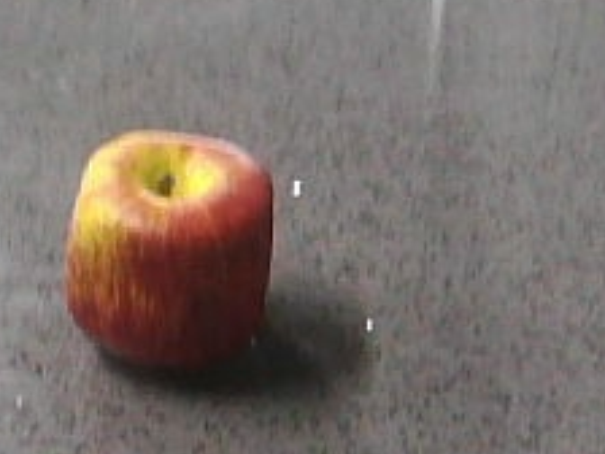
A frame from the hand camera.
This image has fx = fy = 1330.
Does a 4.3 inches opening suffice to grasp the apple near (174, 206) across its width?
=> yes
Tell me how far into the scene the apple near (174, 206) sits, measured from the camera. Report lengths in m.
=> About 0.401 metres from the camera.
